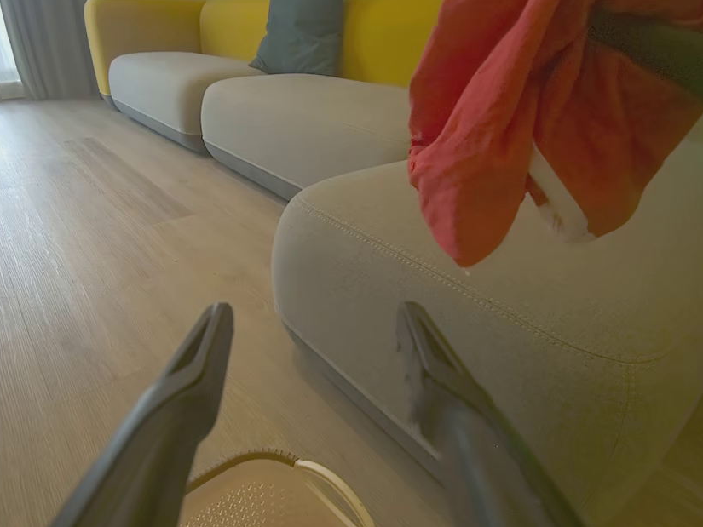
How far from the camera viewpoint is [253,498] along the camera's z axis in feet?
1.586

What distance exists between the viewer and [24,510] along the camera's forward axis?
510 mm

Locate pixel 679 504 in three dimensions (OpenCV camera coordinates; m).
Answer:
(0.488, 0.359, 0.624)

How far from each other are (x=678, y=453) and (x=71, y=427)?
990 mm

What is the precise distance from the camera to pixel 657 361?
0.384 meters

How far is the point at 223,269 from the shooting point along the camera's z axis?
3.429 feet

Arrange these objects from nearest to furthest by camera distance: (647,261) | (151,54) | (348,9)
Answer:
1. (647,261)
2. (348,9)
3. (151,54)

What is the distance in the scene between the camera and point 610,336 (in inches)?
15.28

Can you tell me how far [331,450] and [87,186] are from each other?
1.332 m

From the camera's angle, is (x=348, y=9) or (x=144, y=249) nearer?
(x=144, y=249)

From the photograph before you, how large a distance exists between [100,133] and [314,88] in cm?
129.4

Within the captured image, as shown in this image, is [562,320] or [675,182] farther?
[675,182]

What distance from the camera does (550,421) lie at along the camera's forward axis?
0.395 metres

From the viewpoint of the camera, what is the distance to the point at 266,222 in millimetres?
1283

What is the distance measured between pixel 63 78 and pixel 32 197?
1966 mm

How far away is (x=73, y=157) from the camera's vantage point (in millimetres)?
1688

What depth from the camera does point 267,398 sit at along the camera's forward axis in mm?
715

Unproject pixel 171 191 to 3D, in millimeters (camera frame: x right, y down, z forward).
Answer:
(-636, -253, 1442)

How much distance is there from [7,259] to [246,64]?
4.348ft

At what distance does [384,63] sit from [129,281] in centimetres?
119.1

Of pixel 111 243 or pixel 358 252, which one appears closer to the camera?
pixel 358 252

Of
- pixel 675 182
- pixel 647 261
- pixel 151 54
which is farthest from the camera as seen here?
pixel 151 54

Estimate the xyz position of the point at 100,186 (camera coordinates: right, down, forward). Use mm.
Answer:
(-897, -278, 1438)
